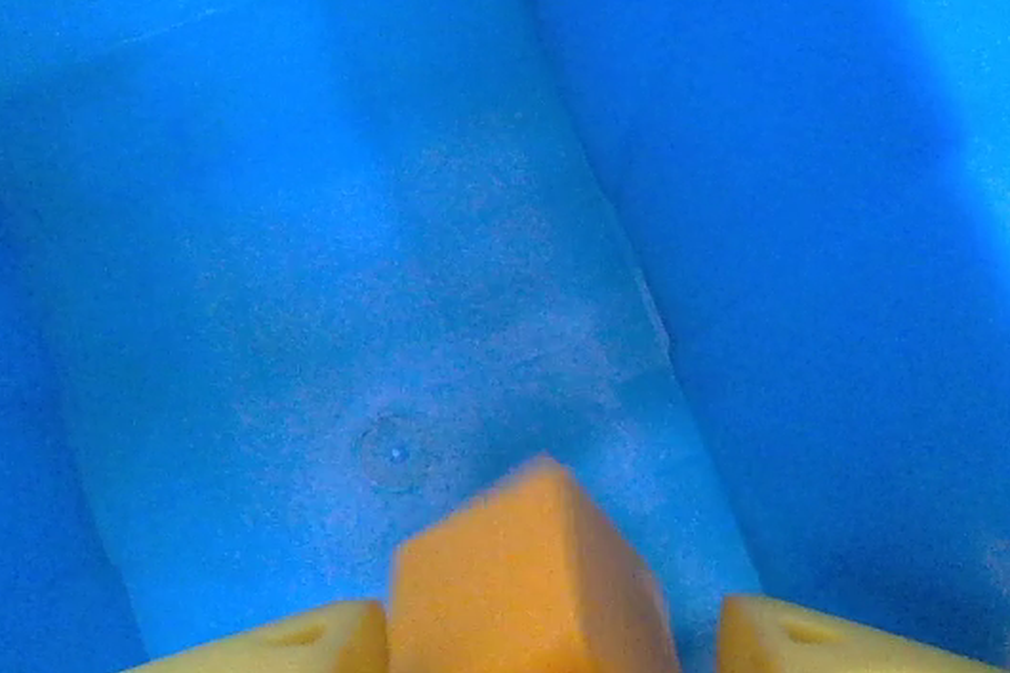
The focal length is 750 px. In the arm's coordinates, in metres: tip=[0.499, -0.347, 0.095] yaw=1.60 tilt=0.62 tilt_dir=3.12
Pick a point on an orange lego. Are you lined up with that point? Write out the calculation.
Orange lego: at (530, 641)
Spot straight below the gripper: (549, 639)
Error right in the picture ~ -0.002 m
Error up in the picture ~ 0.001 m
Picture right, in the arm's axes = (cos(yaw), sin(yaw)) = (cos(1.60), sin(1.60)) = (-0.029, 1.000)
Picture up, in the arm's axes = (-sin(yaw), cos(yaw)) = (-1.000, -0.029)
Move = error right * picture right + error up * picture up = -0.002 * (-0.029, 1.000) + 0.001 * (-1.000, -0.029) = (-0.001, -0.002) m
New position = tip + move = (0.499, -0.347) + (-0.001, -0.002) = (0.498, -0.349) m
Length of the move = sqrt((-0.001)**2 + (-0.002)**2) = 0.002 m
Lined up (within 0.02 m)? 0.002 < 0.02, so yes
